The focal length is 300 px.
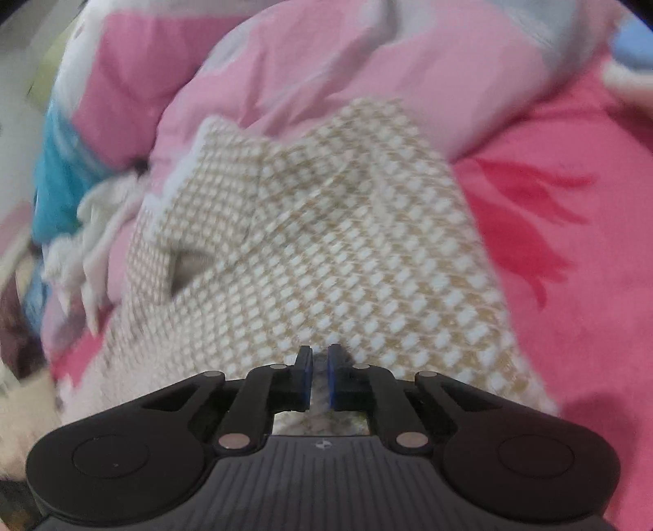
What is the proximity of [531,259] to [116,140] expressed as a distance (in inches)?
23.04

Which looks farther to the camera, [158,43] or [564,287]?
[158,43]

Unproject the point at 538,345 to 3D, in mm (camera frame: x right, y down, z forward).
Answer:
(94, 28, 110)

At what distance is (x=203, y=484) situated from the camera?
44mm

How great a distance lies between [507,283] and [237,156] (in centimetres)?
20.2

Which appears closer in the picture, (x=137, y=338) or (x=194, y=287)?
(x=194, y=287)

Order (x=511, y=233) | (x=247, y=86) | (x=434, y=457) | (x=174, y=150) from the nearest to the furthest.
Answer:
(x=434, y=457) < (x=511, y=233) < (x=247, y=86) < (x=174, y=150)

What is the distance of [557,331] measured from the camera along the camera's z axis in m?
0.11

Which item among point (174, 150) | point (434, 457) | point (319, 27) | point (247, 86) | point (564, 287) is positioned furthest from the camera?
point (174, 150)

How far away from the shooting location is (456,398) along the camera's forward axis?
0.07 meters

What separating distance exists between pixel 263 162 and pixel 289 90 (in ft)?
0.29

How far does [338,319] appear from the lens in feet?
0.50

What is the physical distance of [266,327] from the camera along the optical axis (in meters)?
0.17

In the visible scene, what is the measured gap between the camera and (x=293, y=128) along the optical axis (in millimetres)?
221

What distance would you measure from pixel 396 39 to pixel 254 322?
250mm

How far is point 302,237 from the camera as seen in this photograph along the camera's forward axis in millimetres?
192

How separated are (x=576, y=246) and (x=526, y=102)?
0.385 feet

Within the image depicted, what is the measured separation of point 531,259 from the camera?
0.13 metres

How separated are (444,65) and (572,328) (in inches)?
7.55

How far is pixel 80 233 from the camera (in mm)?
459

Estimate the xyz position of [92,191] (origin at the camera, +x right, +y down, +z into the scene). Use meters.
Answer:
(-0.456, -0.177, 0.451)

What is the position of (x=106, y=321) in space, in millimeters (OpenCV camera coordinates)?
(-393, 69, 444)

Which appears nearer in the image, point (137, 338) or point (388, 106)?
point (388, 106)
